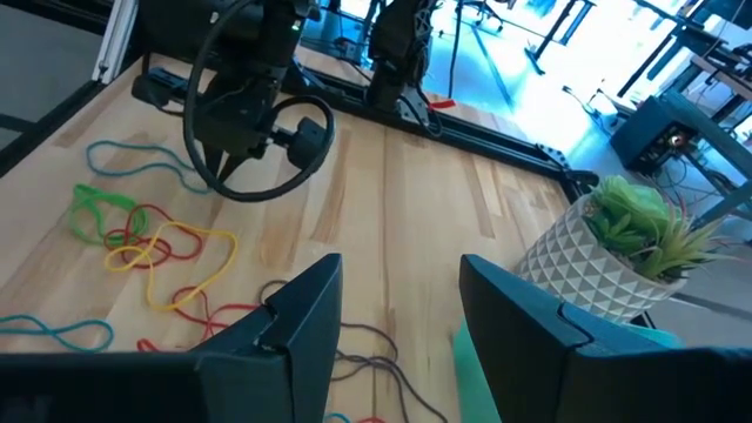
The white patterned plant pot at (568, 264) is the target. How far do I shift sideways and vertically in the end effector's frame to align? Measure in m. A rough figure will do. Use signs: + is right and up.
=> (+0.19, -0.14)
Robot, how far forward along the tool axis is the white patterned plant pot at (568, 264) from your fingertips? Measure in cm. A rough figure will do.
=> 26
